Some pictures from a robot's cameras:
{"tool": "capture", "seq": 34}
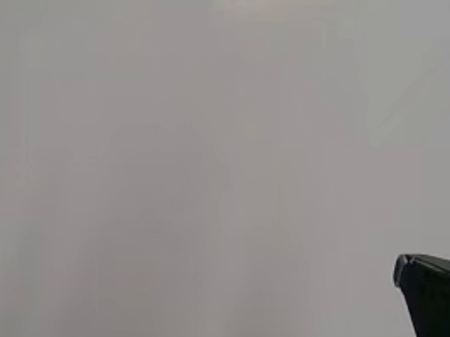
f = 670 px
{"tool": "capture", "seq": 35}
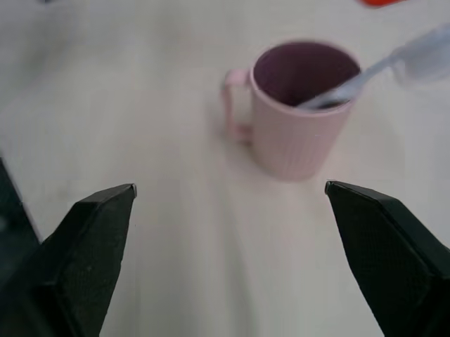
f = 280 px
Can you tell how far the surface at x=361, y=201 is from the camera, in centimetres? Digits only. 8.0
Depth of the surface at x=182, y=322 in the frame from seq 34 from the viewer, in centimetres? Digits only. 22.2
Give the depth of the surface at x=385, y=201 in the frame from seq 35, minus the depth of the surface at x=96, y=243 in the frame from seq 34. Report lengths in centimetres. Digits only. -17.0
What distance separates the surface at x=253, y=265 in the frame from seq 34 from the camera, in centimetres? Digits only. 23.8
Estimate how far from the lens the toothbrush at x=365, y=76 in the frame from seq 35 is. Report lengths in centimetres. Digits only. 19.3
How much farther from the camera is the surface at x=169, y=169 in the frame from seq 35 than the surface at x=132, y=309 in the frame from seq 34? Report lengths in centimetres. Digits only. 5.9
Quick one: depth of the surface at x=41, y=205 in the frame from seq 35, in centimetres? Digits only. 27.6
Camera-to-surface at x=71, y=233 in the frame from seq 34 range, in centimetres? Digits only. 24.7
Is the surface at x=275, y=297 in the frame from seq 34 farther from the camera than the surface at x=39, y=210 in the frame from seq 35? No.
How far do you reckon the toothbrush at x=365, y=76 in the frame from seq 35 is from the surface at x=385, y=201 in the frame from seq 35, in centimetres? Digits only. 15.2
